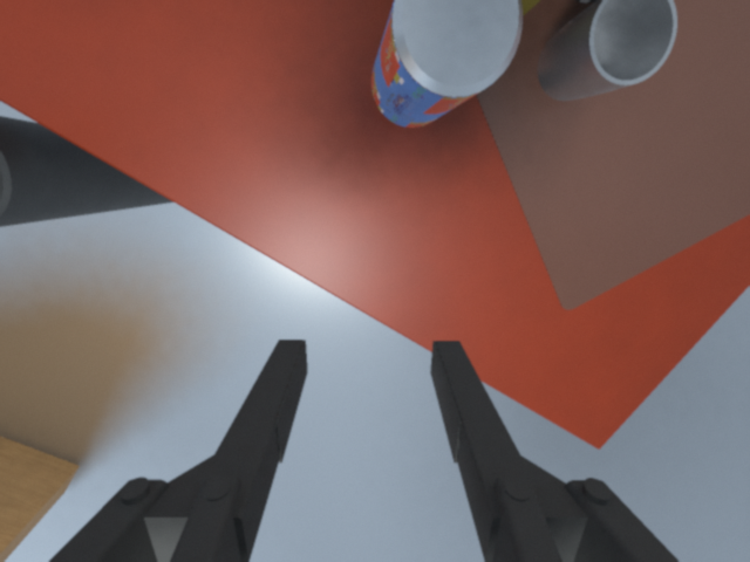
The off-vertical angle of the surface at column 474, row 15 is 90 deg.
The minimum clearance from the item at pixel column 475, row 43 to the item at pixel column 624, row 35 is 7.0 cm.
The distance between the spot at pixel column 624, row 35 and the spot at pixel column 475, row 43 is 17.7 cm.
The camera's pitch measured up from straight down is 17 deg.
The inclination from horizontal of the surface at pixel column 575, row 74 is 88 deg.
